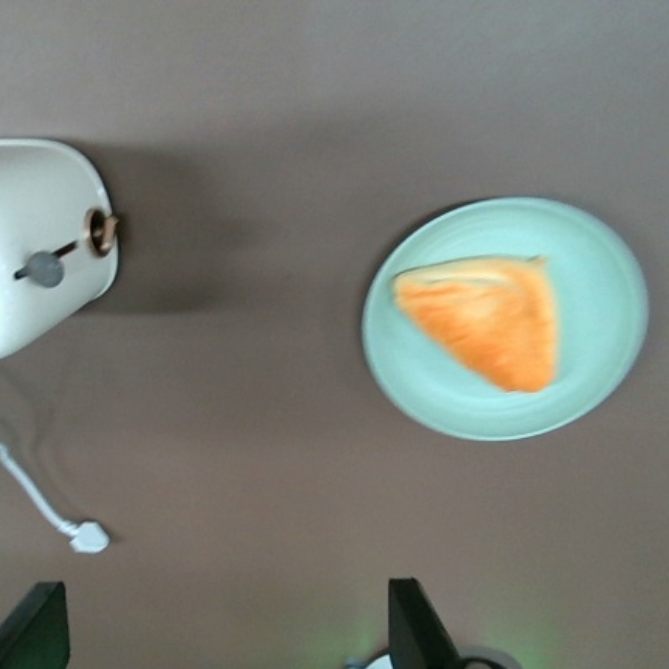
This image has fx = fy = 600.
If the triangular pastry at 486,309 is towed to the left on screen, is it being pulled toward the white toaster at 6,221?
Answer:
Yes.
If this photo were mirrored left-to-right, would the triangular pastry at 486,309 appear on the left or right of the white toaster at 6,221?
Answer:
Left.
